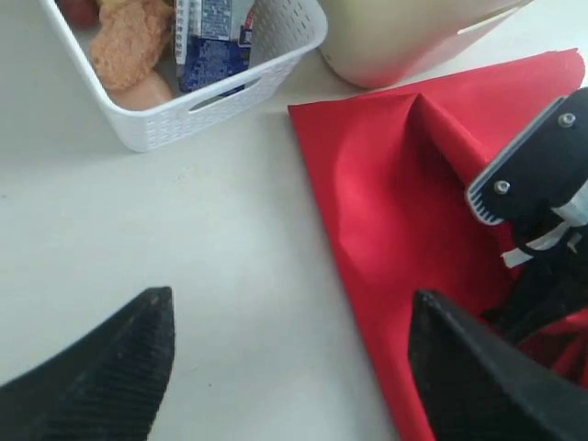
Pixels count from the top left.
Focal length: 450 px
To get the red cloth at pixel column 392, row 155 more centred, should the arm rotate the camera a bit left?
No.
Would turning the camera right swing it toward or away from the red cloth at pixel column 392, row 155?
Toward.
